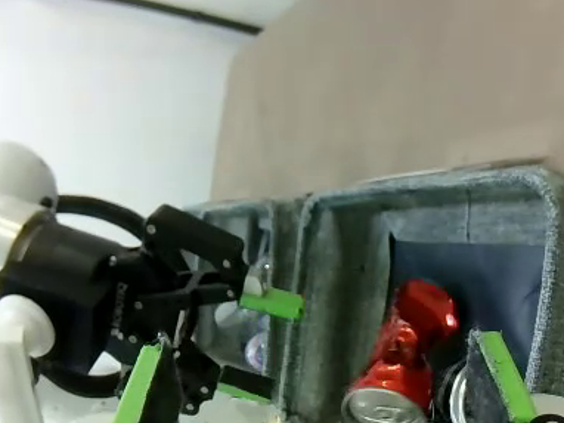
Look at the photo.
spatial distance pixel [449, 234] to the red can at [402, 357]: 108 millimetres
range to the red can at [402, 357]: 355 millimetres
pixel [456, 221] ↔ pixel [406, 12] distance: 256 millimetres
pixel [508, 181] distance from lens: 271 millimetres
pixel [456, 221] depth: 396 millimetres
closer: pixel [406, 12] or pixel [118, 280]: Pixel [118, 280]
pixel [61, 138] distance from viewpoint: 1423 millimetres
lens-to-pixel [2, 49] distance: 1376 millimetres
